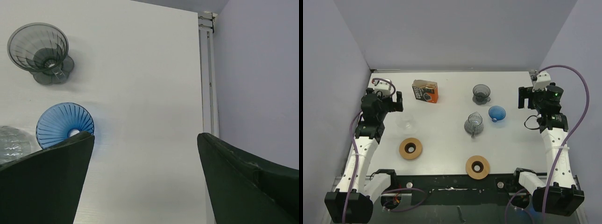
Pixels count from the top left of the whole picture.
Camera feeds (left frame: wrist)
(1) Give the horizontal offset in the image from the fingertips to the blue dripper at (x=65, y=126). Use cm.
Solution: For the blue dripper at (x=65, y=126): 16.4 cm left.
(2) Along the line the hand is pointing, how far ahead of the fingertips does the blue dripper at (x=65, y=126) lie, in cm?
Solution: Looks like 12.9 cm.
